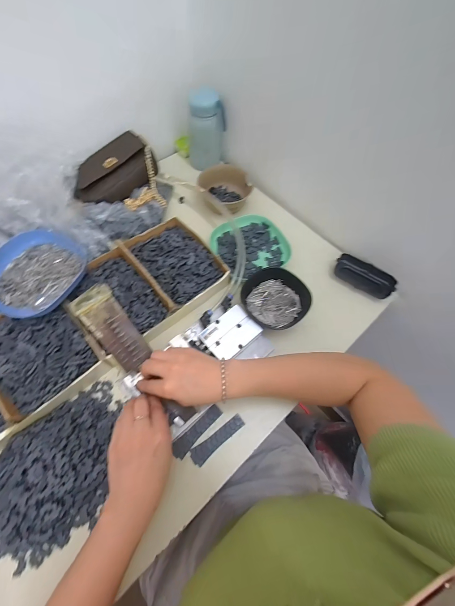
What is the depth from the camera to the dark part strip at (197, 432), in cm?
38.8
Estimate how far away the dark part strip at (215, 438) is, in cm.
38.4
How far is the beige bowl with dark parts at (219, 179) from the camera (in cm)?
56.3
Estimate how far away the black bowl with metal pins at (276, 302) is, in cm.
46.3
